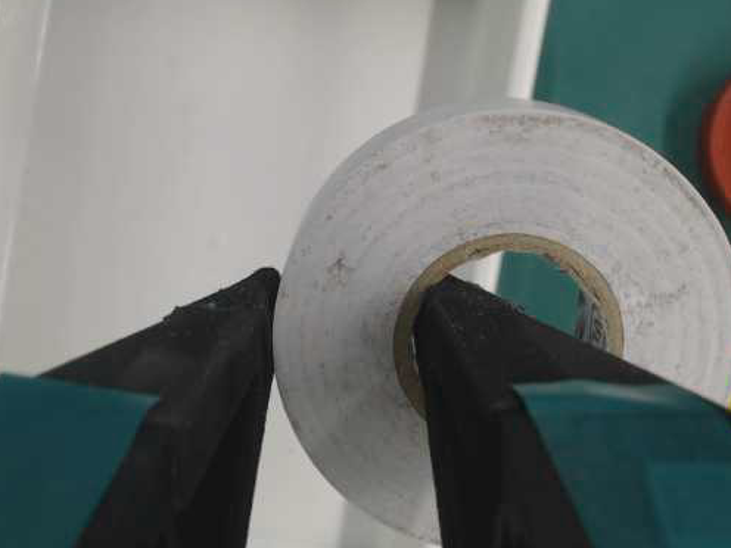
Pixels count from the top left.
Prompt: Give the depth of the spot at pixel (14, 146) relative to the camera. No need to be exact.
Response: 0.39 metres.

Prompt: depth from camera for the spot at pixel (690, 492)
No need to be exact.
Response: 0.09 metres.

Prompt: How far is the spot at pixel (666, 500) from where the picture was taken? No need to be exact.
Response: 0.09 metres.

